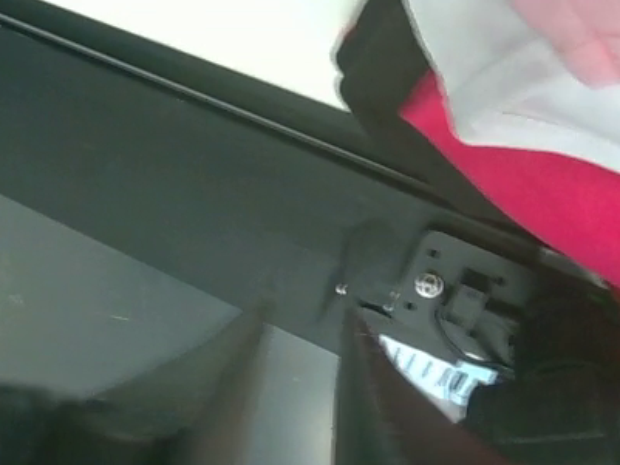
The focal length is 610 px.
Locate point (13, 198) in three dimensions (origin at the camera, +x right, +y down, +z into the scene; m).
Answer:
(-0.215, -0.025, 0.433)

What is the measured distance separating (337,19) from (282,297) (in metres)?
0.188

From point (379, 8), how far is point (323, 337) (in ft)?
0.747

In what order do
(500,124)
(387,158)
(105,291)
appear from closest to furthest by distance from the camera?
1. (500,124)
2. (387,158)
3. (105,291)

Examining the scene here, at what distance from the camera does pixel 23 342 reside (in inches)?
20.44

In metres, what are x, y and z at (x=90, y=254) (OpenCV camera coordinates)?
(-0.161, 0.016, 0.441)

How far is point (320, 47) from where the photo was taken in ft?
1.053

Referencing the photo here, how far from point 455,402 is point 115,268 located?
25.8 cm

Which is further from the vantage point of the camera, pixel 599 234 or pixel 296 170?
pixel 296 170

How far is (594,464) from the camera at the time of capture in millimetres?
220

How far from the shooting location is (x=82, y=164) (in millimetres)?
400

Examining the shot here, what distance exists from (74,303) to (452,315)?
0.292 meters

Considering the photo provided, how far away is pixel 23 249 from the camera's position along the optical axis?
0.459 m

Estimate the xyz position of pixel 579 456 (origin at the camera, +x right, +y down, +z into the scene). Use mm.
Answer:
(99, 83, 225)

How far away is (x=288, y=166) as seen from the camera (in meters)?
0.360

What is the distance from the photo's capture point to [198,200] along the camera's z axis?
38.9cm

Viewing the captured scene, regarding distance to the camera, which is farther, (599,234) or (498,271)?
(498,271)

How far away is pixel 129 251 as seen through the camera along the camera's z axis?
42.9 cm

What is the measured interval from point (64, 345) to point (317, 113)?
31.2 centimetres

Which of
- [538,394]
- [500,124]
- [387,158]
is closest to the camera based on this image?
[500,124]

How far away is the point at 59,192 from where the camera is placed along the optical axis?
1.370 feet

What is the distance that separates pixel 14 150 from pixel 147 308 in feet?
0.479

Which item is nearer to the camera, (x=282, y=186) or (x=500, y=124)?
(x=500, y=124)
